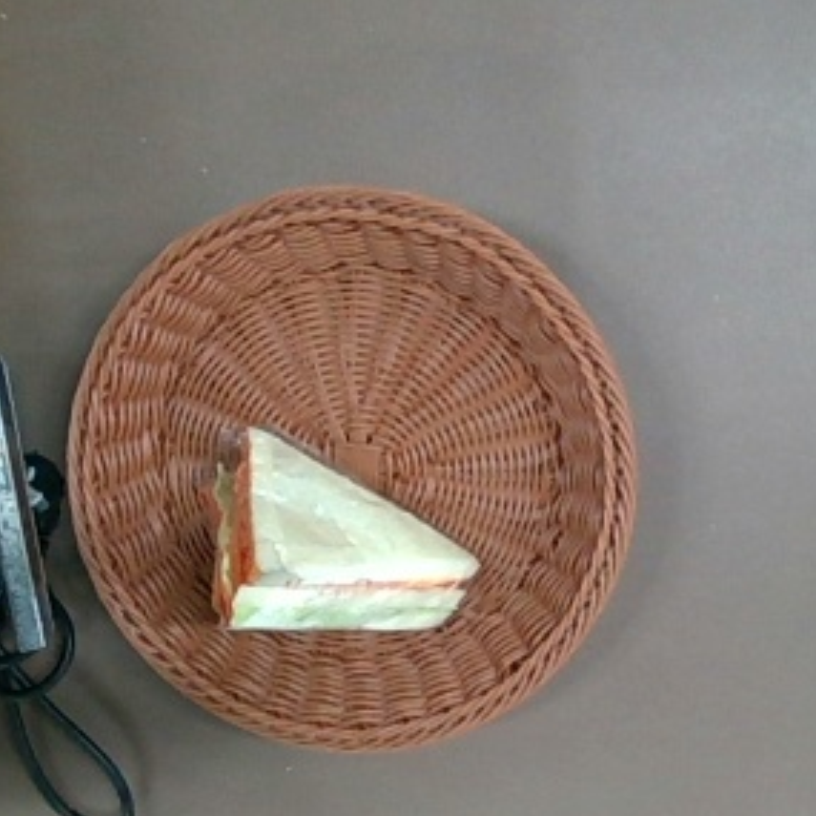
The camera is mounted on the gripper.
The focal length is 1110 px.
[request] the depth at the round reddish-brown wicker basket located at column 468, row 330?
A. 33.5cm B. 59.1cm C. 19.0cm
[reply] B. 59.1cm
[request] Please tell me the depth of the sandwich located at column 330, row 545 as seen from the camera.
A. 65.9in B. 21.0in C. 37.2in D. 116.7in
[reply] B. 21.0in
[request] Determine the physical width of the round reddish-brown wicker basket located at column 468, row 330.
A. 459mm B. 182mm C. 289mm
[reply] C. 289mm
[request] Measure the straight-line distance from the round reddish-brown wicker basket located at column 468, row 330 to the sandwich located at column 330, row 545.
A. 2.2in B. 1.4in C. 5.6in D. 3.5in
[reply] C. 5.6in
